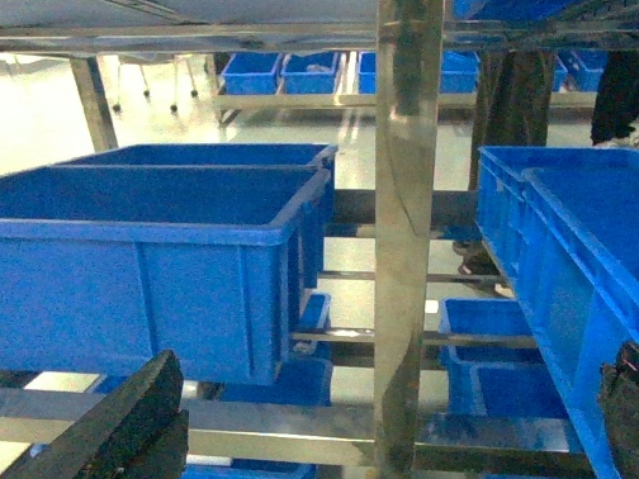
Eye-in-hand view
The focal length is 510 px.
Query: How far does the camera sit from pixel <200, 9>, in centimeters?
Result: 46.2 cm or so.
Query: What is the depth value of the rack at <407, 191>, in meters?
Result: It's roughly 0.338 m from the lens.
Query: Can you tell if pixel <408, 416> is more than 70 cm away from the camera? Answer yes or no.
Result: No
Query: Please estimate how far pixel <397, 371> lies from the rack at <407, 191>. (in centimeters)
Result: Looks like 15.8 cm.
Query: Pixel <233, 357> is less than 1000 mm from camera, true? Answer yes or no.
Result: Yes
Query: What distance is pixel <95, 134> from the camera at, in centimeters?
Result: I'd estimate 114.6 cm.
